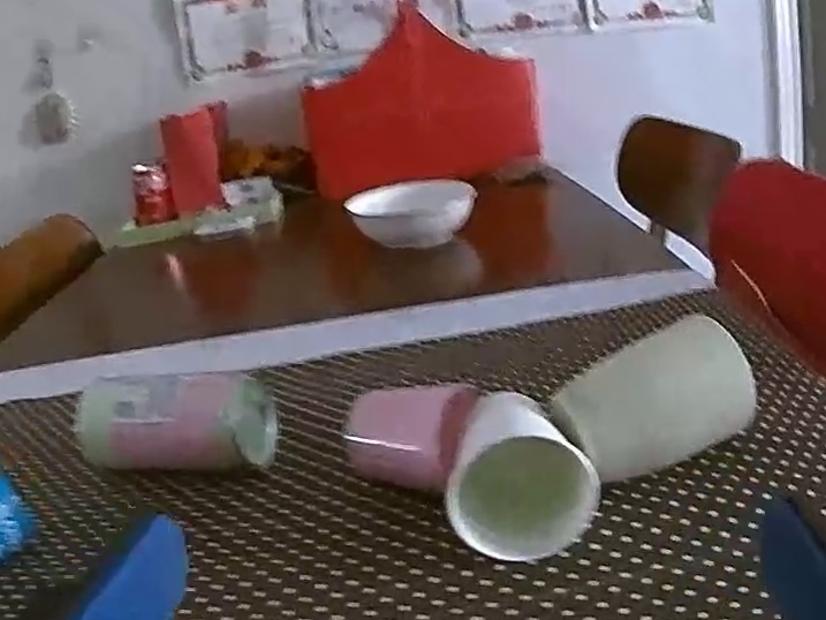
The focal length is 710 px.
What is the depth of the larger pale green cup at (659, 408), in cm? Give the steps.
Real size ~ 7.7 cm
Opposite edges: (628, 344), (684, 460)
Size in pixels = sqrt((684 - 628)**2 + (460 - 344)**2) = 129 px
Depth = focal length * real size / size in pixels = 710 * 7.7 / 129 = 42.4 cm
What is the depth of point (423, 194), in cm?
102.3
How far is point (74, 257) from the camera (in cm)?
113.1
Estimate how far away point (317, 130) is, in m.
1.22
